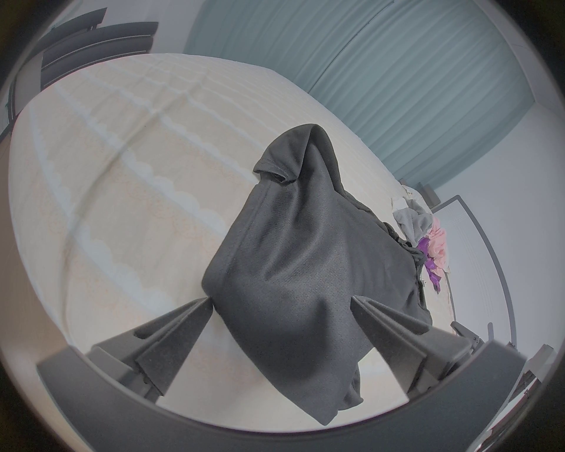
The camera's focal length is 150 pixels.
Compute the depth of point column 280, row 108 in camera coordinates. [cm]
36 centimeters
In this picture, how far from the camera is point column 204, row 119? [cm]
18 centimeters
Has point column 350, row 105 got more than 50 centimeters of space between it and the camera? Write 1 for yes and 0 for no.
1
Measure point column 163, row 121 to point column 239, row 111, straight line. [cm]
15 centimeters
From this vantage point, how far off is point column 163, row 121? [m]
0.14 meters
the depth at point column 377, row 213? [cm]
36 centimeters
